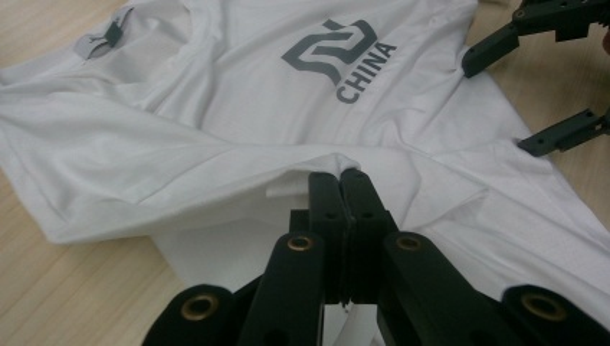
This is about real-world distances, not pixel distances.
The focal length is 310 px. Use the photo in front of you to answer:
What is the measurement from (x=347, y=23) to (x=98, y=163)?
0.217m

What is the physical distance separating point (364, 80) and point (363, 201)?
0.172 metres

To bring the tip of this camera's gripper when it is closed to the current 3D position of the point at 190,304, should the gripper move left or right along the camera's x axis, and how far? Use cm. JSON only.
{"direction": "left", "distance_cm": 3.1}

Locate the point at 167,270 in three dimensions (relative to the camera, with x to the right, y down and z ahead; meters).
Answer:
(-0.075, 0.053, 0.170)

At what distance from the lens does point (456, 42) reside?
0.261 metres

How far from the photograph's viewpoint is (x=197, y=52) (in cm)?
24.2

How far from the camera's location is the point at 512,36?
0.222 meters

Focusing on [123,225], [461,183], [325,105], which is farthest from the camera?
[325,105]

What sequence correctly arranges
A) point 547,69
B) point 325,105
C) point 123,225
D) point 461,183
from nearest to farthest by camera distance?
1. point 123,225
2. point 461,183
3. point 325,105
4. point 547,69

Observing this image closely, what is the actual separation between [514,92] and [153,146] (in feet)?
0.886

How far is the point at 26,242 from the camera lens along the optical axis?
0.173 meters

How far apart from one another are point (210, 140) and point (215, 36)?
0.106 meters

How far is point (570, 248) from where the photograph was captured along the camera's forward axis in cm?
18.0

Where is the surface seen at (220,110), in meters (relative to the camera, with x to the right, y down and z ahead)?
(-0.060, -0.045, 0.222)

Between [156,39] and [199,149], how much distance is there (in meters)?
0.127

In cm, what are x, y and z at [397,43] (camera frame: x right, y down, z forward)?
(7.7, -10.7, 25.9)

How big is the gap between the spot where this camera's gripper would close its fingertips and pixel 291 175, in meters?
0.034

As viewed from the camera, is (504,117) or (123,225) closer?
(123,225)

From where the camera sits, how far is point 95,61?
0.772ft

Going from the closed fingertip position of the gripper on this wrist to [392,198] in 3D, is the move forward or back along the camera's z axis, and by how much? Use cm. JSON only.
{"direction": "forward", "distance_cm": 6.7}

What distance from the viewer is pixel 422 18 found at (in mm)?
273

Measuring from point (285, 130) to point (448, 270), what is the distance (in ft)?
0.536

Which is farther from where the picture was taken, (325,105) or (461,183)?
(325,105)

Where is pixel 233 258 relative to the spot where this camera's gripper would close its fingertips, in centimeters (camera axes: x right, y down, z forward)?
(-5.0, 4.0, 6.1)

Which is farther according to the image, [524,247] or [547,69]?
[547,69]

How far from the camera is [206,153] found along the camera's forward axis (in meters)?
0.183

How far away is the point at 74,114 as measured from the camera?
0.202 m
